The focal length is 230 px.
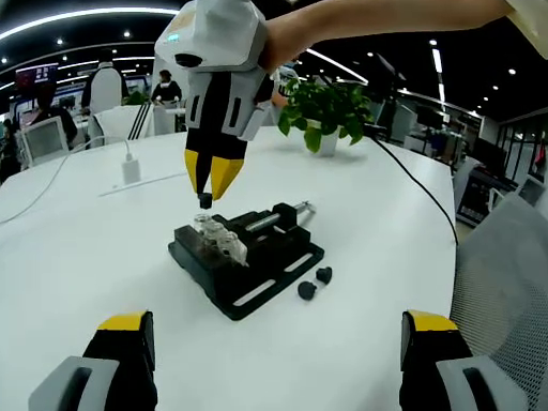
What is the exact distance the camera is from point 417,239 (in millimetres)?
345

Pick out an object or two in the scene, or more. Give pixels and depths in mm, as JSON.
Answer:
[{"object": "stopper", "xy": [204, 199], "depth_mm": 223}]

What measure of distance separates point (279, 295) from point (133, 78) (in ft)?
21.814

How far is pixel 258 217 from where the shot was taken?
30.5 centimetres

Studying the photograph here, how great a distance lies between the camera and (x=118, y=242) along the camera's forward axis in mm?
253

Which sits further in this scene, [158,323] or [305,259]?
[305,259]

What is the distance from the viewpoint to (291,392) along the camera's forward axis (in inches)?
4.88

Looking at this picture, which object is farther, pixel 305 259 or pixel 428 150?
pixel 428 150

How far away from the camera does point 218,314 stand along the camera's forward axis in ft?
0.610

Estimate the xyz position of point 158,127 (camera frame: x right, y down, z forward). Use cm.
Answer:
(-60.2, -41.6, 103.4)

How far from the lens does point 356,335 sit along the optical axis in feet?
0.572

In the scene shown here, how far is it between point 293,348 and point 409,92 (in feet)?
21.362

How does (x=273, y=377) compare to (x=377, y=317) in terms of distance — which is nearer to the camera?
(x=273, y=377)

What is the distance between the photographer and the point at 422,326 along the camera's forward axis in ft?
0.249

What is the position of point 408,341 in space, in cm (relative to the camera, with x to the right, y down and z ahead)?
(6.1, 6.1, 7.5)

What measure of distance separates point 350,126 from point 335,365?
764mm

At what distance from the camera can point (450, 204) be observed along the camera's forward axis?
0.538 meters

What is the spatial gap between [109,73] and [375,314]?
96.50 inches
